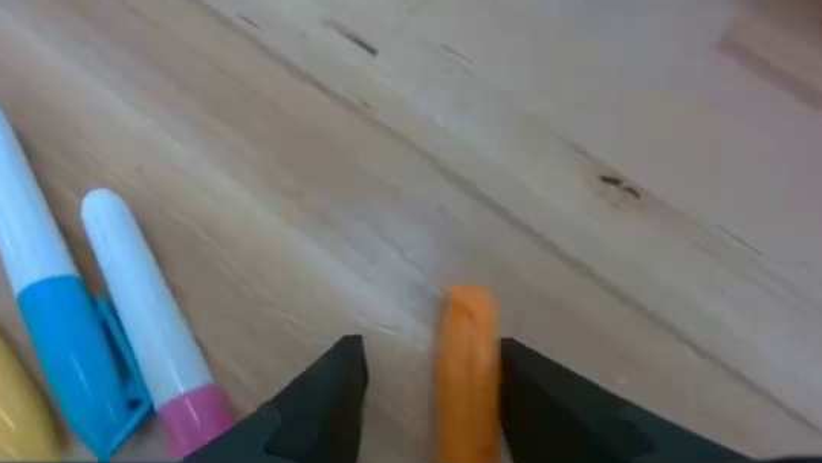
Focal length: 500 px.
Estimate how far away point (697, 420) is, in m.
0.105
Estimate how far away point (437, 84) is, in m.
0.118
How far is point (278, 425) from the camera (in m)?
0.067
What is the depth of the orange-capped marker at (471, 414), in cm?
10.2
